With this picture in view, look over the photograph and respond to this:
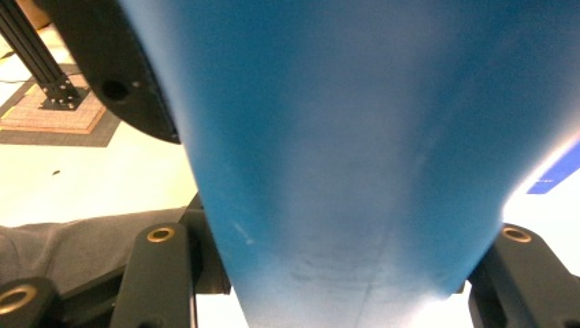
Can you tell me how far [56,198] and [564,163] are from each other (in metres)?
1.324

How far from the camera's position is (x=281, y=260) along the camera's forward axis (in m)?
0.064

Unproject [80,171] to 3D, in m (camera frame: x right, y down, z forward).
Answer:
(-0.798, 0.030, 1.123)

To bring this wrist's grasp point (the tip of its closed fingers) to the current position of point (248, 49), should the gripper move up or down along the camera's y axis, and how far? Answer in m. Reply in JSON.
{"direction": "up", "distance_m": 0.020}

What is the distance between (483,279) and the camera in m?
0.070

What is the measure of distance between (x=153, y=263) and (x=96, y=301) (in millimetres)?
17

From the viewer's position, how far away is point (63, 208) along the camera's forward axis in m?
1.012

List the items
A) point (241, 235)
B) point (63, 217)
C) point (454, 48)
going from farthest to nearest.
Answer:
1. point (63, 217)
2. point (241, 235)
3. point (454, 48)

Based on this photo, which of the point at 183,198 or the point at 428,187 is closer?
the point at 428,187

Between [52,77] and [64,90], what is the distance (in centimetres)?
7.2

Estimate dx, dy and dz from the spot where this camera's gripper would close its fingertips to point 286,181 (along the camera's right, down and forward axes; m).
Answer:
(-0.009, -0.004, -0.065)

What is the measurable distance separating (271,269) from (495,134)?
0.050 metres

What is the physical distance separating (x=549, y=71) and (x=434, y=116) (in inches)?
0.52

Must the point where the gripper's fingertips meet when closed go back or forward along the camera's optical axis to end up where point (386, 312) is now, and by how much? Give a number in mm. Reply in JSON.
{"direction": "back", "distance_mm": 35}

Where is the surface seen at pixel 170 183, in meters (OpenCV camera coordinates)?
(-0.444, 0.075, 1.105)

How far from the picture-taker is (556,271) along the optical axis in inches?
2.46

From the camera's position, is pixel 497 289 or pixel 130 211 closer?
pixel 497 289

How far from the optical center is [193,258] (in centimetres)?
7.4

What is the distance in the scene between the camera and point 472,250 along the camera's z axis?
0.205 feet

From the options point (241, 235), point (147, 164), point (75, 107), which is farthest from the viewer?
point (75, 107)

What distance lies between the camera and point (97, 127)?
128.6 cm

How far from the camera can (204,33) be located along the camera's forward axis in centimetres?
3.4

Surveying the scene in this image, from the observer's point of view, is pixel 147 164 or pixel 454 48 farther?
pixel 147 164

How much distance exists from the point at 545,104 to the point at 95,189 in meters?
1.274

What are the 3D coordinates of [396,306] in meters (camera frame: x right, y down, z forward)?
(0.027, 0.037, 0.075)

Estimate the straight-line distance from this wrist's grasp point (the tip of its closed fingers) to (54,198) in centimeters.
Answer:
125.2

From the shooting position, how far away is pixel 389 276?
65 millimetres
